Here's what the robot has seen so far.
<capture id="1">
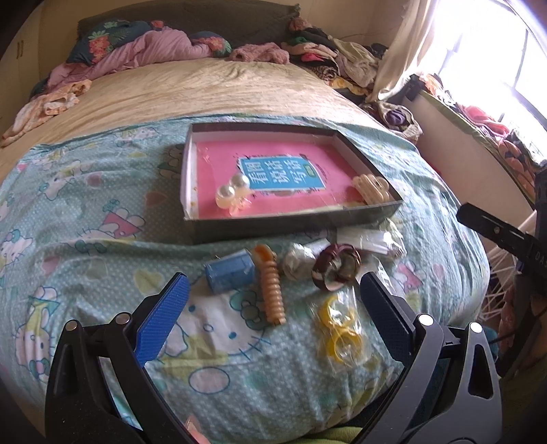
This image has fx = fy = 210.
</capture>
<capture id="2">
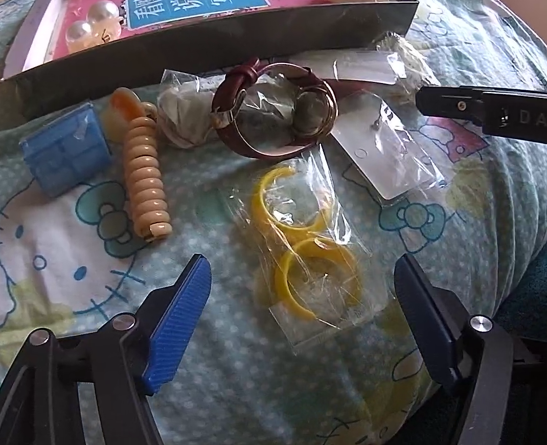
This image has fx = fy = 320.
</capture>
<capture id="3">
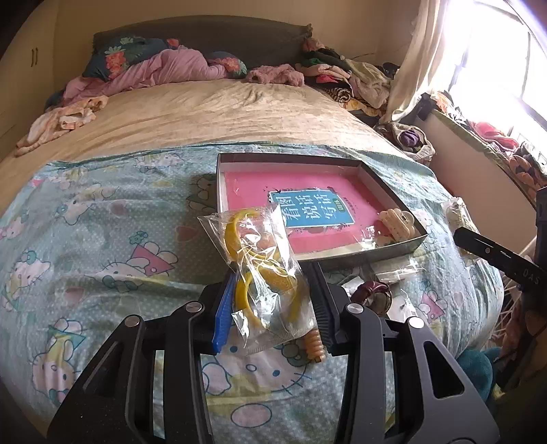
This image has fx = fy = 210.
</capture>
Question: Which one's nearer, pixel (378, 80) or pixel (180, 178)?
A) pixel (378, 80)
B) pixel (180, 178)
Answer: B

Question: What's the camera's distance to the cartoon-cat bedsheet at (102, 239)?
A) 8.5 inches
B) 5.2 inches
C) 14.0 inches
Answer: A

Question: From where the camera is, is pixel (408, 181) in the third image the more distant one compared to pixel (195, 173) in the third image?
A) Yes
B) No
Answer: A

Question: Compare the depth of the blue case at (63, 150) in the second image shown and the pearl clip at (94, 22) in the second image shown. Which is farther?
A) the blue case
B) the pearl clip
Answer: B

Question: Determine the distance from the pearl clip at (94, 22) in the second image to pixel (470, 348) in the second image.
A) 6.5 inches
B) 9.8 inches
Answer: B

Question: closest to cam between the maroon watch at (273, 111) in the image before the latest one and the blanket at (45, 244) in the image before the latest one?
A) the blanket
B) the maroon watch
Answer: A

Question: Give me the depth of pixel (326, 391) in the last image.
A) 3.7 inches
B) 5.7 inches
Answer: B

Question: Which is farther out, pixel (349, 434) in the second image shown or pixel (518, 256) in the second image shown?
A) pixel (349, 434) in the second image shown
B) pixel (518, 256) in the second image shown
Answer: B

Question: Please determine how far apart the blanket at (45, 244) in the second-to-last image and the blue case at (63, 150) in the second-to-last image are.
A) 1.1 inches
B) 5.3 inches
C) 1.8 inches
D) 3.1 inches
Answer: C

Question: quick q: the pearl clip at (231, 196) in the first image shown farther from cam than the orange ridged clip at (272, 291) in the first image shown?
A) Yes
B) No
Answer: A

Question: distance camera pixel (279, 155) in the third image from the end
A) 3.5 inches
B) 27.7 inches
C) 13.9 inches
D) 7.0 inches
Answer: C

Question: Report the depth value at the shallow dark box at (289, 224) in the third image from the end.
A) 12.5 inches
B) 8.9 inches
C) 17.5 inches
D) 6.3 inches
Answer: B

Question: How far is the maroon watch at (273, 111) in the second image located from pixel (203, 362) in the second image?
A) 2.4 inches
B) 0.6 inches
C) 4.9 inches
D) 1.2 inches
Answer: C

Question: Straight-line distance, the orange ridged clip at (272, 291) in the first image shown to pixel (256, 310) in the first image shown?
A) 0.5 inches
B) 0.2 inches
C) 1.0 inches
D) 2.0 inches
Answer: C

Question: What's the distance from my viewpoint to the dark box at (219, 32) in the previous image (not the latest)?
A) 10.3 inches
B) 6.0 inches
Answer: B

